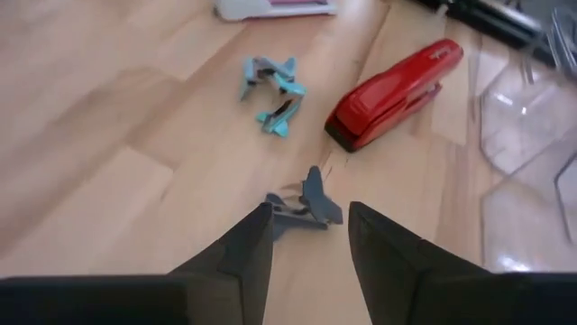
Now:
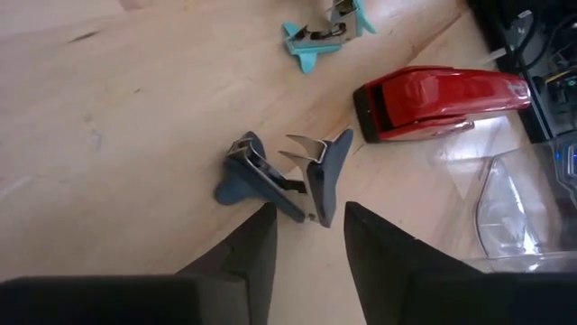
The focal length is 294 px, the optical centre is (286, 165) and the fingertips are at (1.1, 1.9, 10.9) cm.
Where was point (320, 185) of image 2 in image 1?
[310, 207]
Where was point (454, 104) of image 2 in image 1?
[393, 96]
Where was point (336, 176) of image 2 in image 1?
[322, 196]
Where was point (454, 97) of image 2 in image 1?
[391, 92]
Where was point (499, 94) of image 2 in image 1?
[429, 66]
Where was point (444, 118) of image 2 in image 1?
[391, 109]
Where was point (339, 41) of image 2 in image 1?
[295, 104]
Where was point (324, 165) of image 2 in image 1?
[305, 196]
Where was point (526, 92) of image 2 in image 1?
[453, 48]
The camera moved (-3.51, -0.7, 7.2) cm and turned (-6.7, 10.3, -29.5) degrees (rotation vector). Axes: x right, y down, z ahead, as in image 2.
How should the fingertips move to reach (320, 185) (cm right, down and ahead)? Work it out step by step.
In image 1: (310, 207)
Lens distortion: small
Corrected for the turn = (310, 207) rotated by (6.7, -10.3, 29.5) degrees = (244, 167)
Disparity in x = 244 - 320 = -76 px
Pixels from centre = 244 - 286 = -42 px
Depth = (focal length * move right - pixels from centre * move ahead) / disparity = (294 * (-3.51) - (-42) * 7.2) / (-76) = (-1031.94 - (-302.4)) / (-76) = -729.54 / (-76) = 9.6 cm
Right of the camera = (x - centre x) * depth / focal length = (320 - 286) * 9.6 / 294 = 1.1 cm
Down from the camera = (y - centre y) * depth / focal length = (185 - 165) * 9.6 / 294 = 0.7 cm
From the fingertips = (right, down, depth) - fingertips = (1.1, 0.7, 9.6) - (1.1, 1.9, 10.9) = (0.0, -1.2, -1.3) cm
Between the fingers? maybe
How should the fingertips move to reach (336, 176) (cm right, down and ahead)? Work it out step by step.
In image 1: (322, 196)
Lens distortion: small
Corrected for the turn = (322, 196) rotated by (6.7, -10.3, 29.5) degrees = (260, 163)
Disparity in x = 260 - 336 = -76 px
Pixels from centre = 260 - 286 = -26 px
Depth = (focal length * move right - pixels from centre * move ahead) / disparity = (294 * (-3.51) - (-26) * 7.2) / (-76) = (-1031.94 - (-187.2)) / (-76) = -844.74 / (-76) = 11.1 cm
Right of the camera = (x - centre x) * depth / focal length = (336 - 286) * 11.1 / 294 = 1.9 cm
Down from the camera = (y - centre y) * depth / focal length = (176 - 165) * 11.1 / 294 = 0.4 cm
From the fingertips = (right, down, depth) - fingertips = (1.9, 0.4, 11.1) - (1.1, 1.9, 10.9) = (0.8, -1.5, 0.2) cm
Between the fingers? maybe
